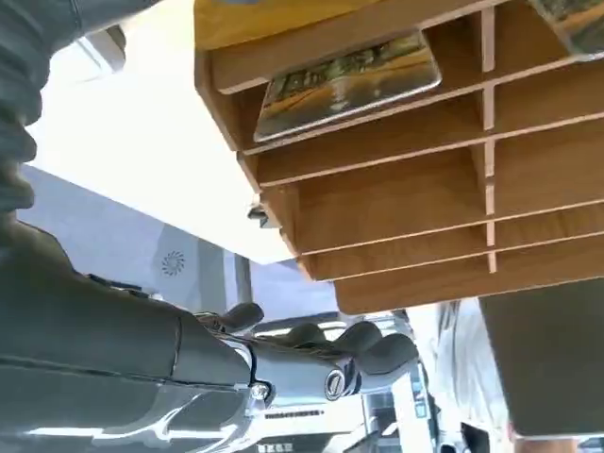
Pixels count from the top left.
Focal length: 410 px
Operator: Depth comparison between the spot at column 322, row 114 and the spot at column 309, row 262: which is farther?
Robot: the spot at column 309, row 262
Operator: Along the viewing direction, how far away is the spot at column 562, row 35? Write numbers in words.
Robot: ten centimetres
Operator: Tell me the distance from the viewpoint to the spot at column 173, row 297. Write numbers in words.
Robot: one hundred forty-two centimetres
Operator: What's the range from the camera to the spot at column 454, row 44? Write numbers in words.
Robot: fifteen centimetres
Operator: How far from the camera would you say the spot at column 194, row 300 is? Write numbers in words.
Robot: one hundred thirty-nine centimetres
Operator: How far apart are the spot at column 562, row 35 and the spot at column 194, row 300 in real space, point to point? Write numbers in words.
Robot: one hundred thirty-nine centimetres
